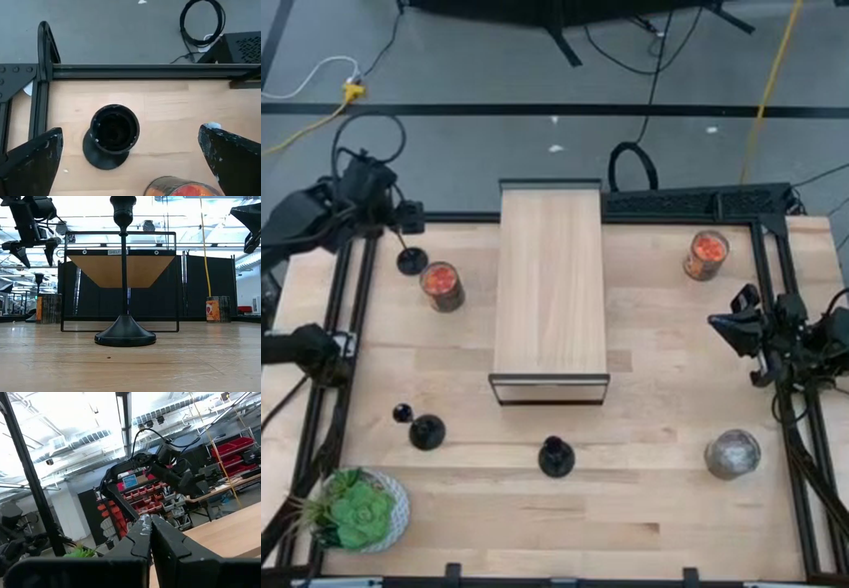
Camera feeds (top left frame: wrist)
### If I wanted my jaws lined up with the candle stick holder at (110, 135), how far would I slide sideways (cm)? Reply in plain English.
The lateral offset of the candle stick holder at (110, 135) from the gripper fingertips is 1.0 cm to the left.

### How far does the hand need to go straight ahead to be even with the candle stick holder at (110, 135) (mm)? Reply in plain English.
The candle stick holder at (110, 135) lies ahead of the gripper tips, along the gripper axis, by 42 mm.

